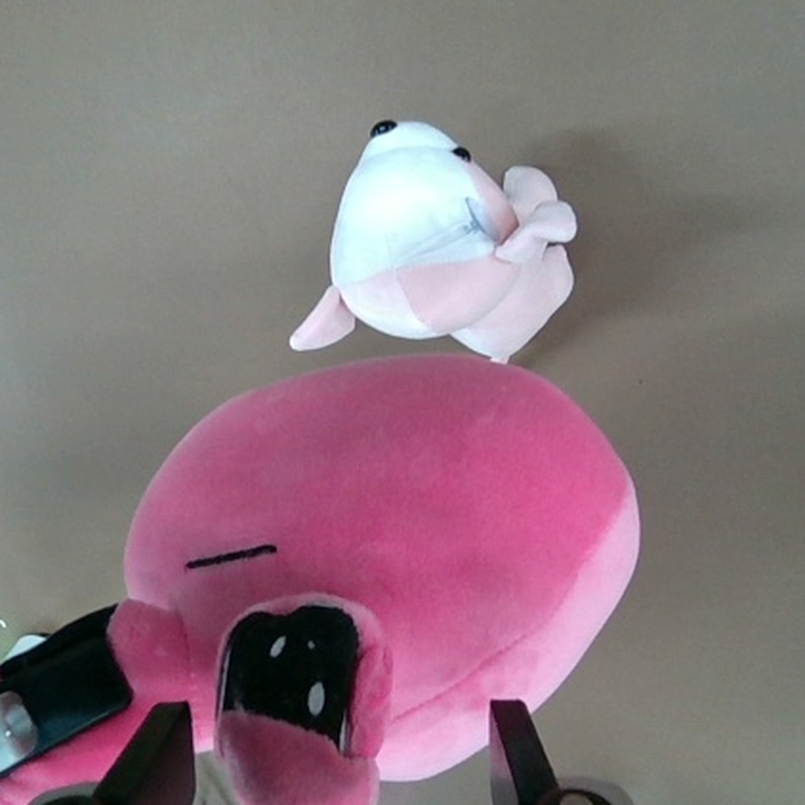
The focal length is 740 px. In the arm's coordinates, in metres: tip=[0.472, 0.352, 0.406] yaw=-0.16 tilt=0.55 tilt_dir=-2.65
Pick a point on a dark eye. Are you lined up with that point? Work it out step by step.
Dark eye: at (292, 683)
Going straight down, the gripper lands at: (339, 729)
Error right in the image ≈ -0.011 m
Error up in the image ≈ 0.010 m
Image right, in the arm's axes = (cos(yaw), sin(yaw)) = (cos(-0.16), sin(-0.16)) = (0.987, -0.159)
Image up, in the arm's axes = (-sin(yaw), cos(yaw)) = (0.159, 0.987)
Move = error right · image right + error up · image up = -0.011 · (0.987, -0.159) + 0.010 · (0.159, 0.987) = (-0.009, 0.012) m
Target = tip + move = (0.472, 0.352) + (-0.009, 0.012) = (0.463, 0.364) m
Length of the move = √((-0.009)² + 0.012²) = 0.015 m
Lined up (within 0.02 m)? 0.015 < 0.02, so yes
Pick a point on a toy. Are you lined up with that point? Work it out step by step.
Toy: at (441, 496)
Going straight down, the gripper lands at: (339, 729)
Error right in the image ≈ 0.004 m
Error up in the image ≈ 0.035 m
Image right, in the arm's axes = (cos(yaw), sin(yaw)) = (cos(-0.16), sin(-0.16)) = (0.987, -0.159)
Image up, in the arm's axes = (-sin(yaw), cos(yaw)) = (0.159, 0.987)
Move = error right · image right + error up · image up = 0.004 · (0.987, -0.159) + 0.035 · (0.159, 0.987) = (0.010, 0.034) m
Target = tip + move = (0.472, 0.352) + (0.010, 0.034) = (0.482, 0.386) m
Length of the move = √(0.010² + 0.034²) = 0.035 m
Lined up (within 0.02 m)? 0.035 ≥ 0.02, so no
